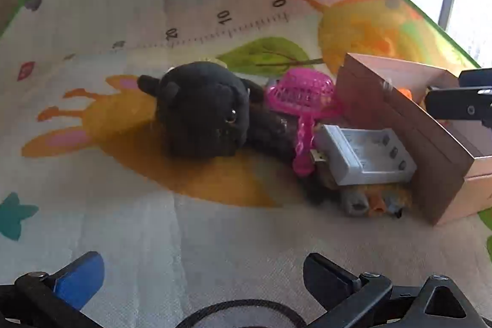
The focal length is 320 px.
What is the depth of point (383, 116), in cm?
26.2
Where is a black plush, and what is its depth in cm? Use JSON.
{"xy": [202, 102], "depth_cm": 21.6}
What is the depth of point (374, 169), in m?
0.212
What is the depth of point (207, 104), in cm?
21.5
